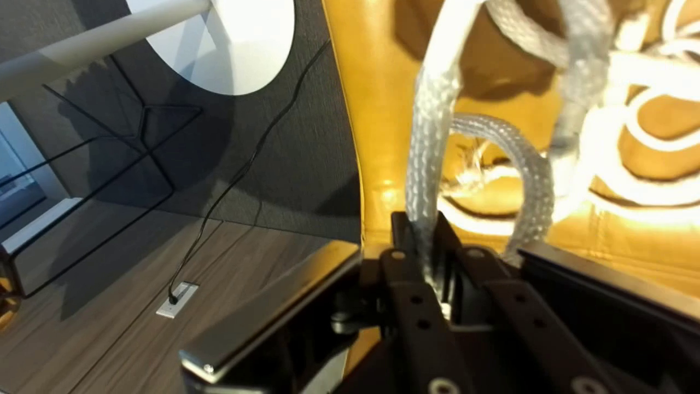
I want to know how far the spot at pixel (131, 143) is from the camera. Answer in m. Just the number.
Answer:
1.76
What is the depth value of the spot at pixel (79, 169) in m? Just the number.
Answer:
2.04
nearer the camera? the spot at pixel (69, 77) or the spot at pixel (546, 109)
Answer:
spot at pixel (546, 109)
